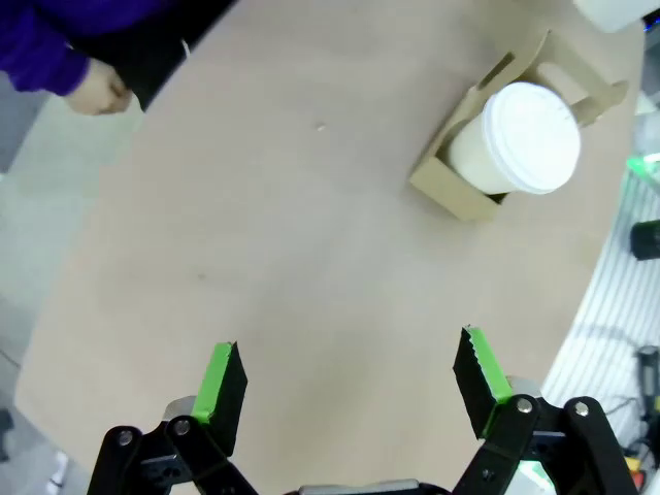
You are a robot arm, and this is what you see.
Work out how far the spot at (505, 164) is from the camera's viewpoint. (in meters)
0.253 meters.
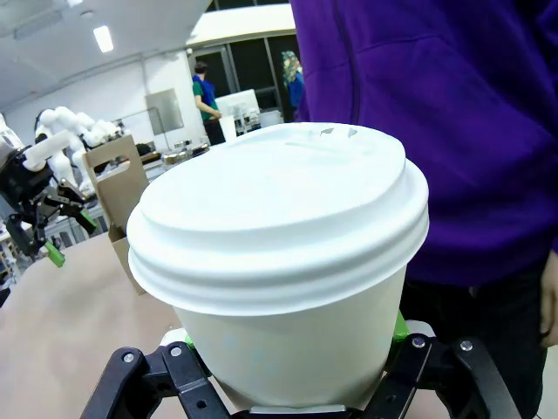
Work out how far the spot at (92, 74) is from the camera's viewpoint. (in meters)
4.899 meters.
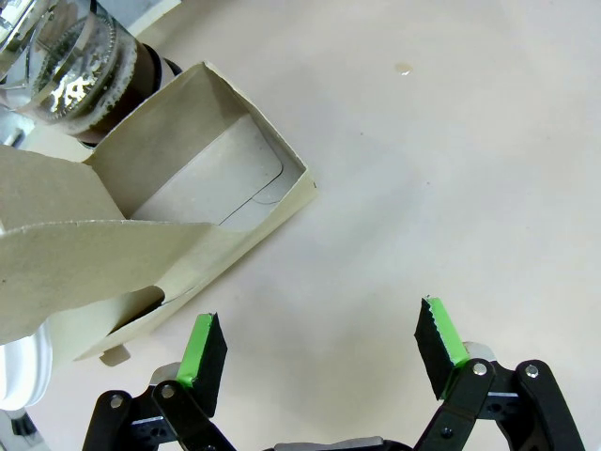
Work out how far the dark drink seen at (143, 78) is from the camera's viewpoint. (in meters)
0.187 meters.
